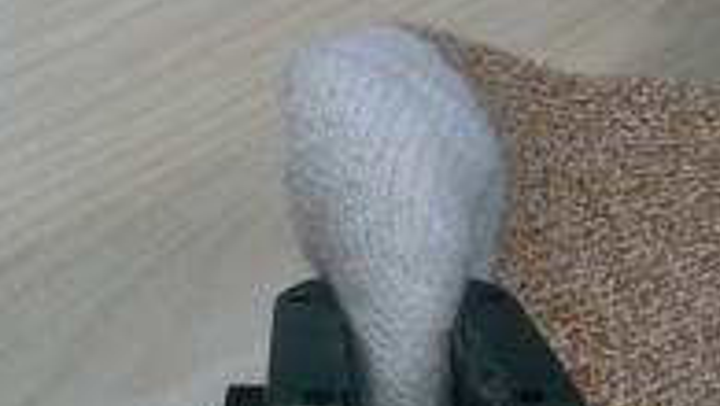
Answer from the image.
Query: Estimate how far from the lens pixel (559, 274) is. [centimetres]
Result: 16.0 centimetres
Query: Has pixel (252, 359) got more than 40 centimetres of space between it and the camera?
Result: no
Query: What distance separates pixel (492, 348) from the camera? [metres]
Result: 0.086 metres
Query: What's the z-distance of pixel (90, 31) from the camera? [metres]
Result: 0.273 metres
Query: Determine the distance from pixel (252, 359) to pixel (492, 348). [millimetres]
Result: 133 millimetres
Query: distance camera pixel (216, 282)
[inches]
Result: 8.7 inches
